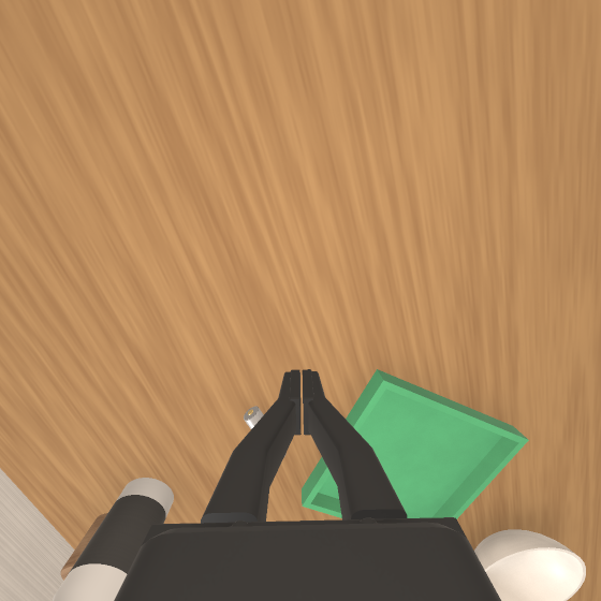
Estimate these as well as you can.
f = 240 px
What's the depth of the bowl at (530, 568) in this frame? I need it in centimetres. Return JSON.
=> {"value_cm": 26.4}
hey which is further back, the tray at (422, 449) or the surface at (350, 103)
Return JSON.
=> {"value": "tray at (422, 449)"}
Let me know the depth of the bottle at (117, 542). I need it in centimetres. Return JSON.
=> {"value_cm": 17.7}
